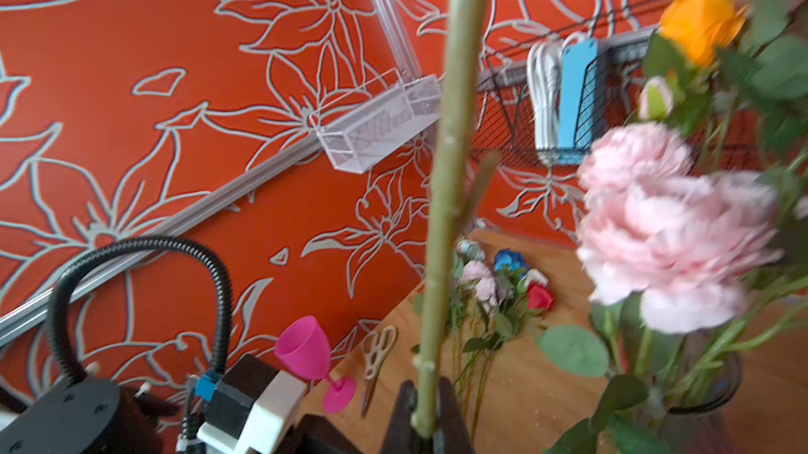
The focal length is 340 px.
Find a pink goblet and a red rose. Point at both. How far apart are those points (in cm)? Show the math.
Pink goblet: at (303, 352), depth ≈ 60.3 cm
Red rose: at (541, 298), depth ≈ 65.9 cm
Offset in the image plane ≈ 44.4 cm
Depth offset = 65.9 − 60.3 = 5.6 cm
Total distance = √(offset in the image plane² + depth offset²) = √(44.4² + 5.6²) = 44.8 cm
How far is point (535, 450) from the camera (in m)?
0.478
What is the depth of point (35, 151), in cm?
49.9
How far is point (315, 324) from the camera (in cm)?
63.9
